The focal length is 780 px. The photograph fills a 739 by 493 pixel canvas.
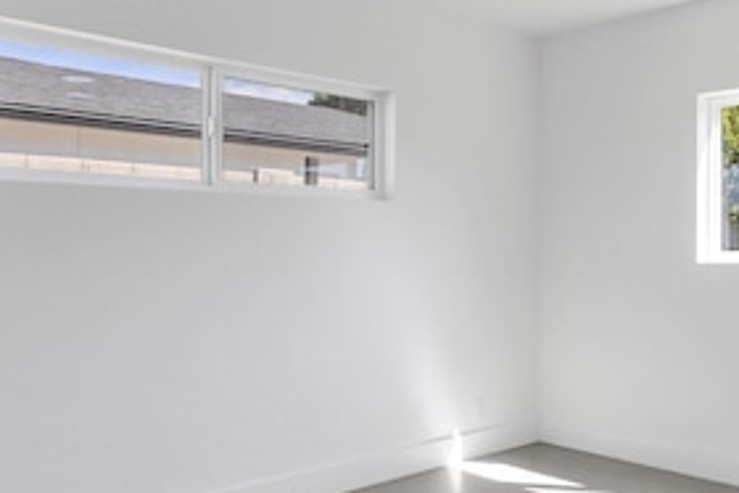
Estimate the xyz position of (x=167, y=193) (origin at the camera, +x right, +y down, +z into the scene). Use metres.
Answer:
(-0.83, -0.23, 3.67)

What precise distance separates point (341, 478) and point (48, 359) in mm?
1498

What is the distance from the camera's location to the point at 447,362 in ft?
14.9

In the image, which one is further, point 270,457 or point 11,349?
point 270,457

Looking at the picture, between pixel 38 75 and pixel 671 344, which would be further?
pixel 671 344

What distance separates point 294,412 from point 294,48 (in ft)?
5.82

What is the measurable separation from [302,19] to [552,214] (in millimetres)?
1946

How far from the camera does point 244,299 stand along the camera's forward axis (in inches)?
152

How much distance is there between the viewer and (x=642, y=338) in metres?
4.30

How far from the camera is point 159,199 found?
365 centimetres

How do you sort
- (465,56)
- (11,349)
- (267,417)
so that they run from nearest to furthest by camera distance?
1. (11,349)
2. (267,417)
3. (465,56)

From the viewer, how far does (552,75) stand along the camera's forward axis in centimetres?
488

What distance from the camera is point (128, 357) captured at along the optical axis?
11.7ft

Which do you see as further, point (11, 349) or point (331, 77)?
point (331, 77)

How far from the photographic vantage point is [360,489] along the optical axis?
4.14 meters

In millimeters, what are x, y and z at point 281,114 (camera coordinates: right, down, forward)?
(-400, -658, 4086)

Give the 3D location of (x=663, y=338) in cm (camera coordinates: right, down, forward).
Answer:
(167, 53, 419)

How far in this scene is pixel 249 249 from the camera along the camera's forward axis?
12.7 ft

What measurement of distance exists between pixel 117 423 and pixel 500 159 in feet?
8.38

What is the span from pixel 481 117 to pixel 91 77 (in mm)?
2117

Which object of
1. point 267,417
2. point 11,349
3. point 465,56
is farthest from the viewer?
point 465,56

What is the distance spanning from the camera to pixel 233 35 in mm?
3806

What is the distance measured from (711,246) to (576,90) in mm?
1329
